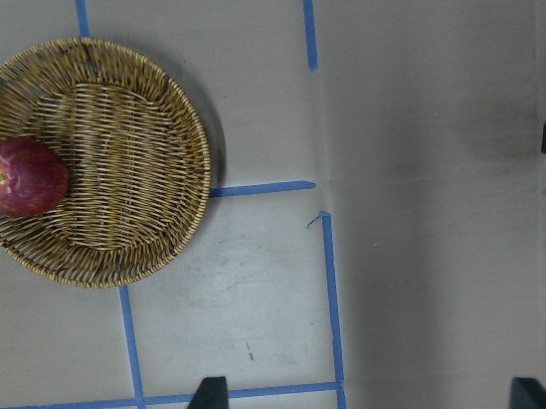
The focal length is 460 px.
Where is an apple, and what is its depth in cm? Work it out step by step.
Pixel: (34, 174)
Edges: (34, 140), (34, 215)
Span in pixels = 215 − 140 = 75 px
Real span ≈ 7.3 cm
Depth = focal length × real span / span in pixels = 460 × 7.3 / 75 = 44.8 cm
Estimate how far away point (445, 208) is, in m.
0.515
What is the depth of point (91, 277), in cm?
49.5
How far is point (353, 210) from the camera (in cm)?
51.5
